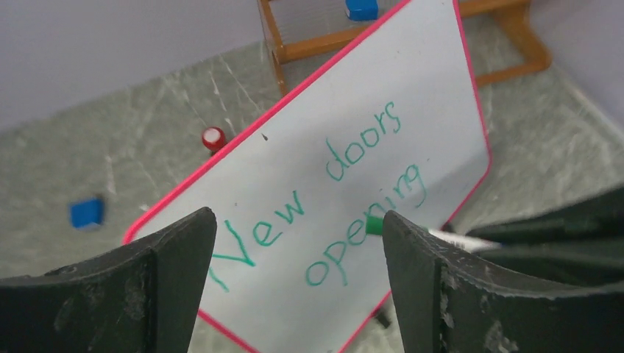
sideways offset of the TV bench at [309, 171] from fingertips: can't see any TV bench
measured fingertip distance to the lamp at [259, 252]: no lamp visible
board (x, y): [412, 88]
